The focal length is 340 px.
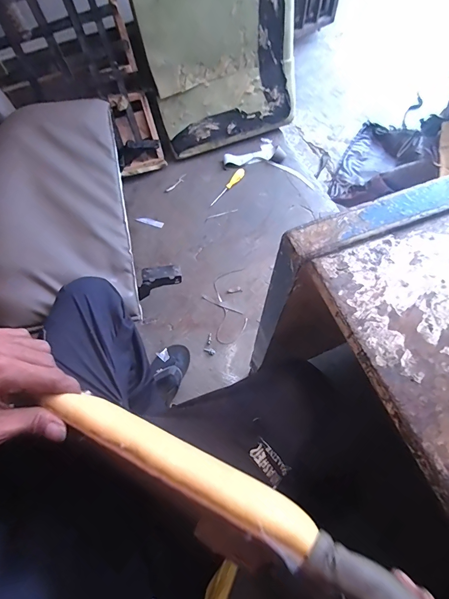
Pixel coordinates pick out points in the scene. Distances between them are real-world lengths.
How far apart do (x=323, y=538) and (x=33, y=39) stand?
143.9cm

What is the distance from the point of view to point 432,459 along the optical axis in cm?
33.3

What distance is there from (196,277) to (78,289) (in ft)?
1.911

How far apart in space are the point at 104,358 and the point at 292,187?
3.492ft

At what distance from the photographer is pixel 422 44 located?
205.1cm

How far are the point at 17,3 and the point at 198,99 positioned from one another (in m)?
0.614

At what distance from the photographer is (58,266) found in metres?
0.738

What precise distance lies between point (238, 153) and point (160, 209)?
428mm

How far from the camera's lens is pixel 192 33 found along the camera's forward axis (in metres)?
1.181

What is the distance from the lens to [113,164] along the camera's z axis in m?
0.902

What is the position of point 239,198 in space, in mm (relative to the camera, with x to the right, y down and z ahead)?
(63, -411, 1371)

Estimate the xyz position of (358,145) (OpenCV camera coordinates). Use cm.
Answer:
(64.4, -74.3, 162.9)

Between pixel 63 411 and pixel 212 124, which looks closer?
pixel 63 411

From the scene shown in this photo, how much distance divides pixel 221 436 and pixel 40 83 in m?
1.307

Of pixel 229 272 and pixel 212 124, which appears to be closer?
pixel 229 272

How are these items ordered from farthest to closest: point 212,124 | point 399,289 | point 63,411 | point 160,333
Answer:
point 212,124 > point 160,333 > point 399,289 > point 63,411

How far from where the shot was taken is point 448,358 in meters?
0.377

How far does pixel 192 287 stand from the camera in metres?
1.198

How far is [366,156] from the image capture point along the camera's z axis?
159.7 cm

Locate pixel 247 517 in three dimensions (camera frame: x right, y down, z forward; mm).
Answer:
(17, 160, 249)

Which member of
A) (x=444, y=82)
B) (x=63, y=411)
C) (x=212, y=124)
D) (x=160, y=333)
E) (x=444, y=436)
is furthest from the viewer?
(x=444, y=82)

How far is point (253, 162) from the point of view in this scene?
143.9 cm

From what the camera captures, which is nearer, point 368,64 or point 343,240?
point 343,240
